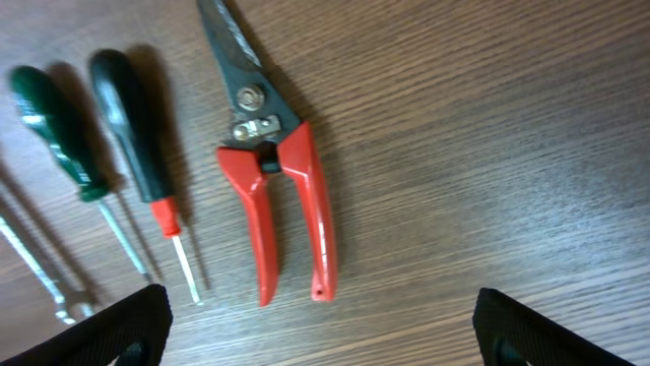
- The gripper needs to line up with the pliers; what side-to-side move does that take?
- 1.1 inches to the left.
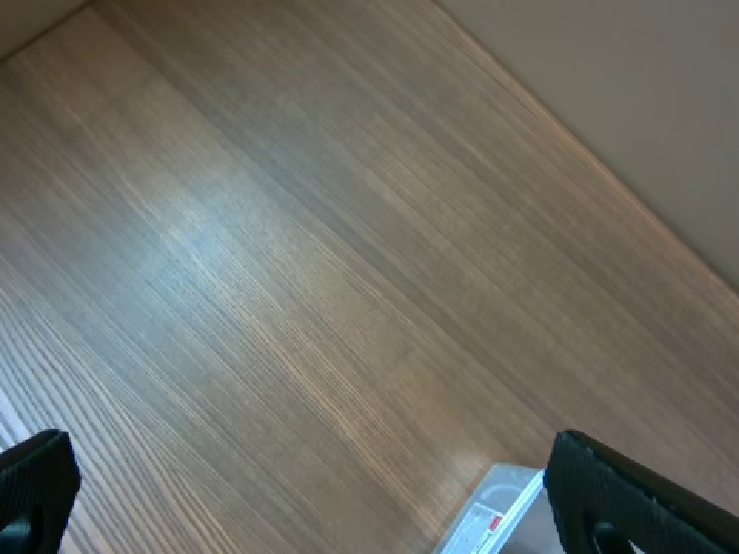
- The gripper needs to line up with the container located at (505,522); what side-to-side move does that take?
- 5.1 inches to the right.
